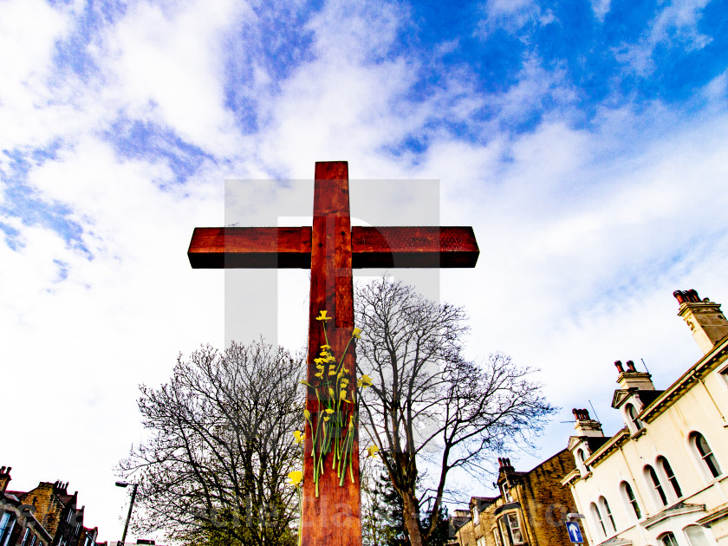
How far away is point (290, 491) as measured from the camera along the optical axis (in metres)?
15.6

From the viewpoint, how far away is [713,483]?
1448 cm

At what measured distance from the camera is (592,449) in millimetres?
22136

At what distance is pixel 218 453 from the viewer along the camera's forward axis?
15040 mm

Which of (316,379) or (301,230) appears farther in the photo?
(301,230)

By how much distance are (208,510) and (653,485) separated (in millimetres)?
16613

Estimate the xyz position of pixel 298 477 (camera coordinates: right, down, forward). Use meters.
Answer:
(-0.31, 0.94, 1.93)

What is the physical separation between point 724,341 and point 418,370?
9.63 metres

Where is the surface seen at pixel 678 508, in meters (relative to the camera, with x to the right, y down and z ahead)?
(10.53, 7.96, 15.26)

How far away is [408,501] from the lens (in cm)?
1224

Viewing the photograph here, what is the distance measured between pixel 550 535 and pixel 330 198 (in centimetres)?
2857

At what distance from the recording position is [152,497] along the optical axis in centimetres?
1436

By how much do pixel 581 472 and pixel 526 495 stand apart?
5.37 meters

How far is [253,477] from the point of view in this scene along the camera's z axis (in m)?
14.4

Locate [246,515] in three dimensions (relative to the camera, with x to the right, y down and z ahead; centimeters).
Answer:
(-382, 778, 1342)

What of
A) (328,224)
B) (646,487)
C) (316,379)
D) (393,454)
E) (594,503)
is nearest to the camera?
(316,379)

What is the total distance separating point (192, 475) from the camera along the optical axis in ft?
47.1

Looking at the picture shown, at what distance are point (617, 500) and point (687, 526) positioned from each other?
4340 millimetres

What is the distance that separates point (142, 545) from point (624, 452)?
67.5 feet

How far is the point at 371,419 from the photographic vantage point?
551 inches

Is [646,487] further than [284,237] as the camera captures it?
Yes

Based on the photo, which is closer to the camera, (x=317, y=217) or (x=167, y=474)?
(x=317, y=217)

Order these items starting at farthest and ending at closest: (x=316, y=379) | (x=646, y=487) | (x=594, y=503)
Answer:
(x=594, y=503), (x=646, y=487), (x=316, y=379)
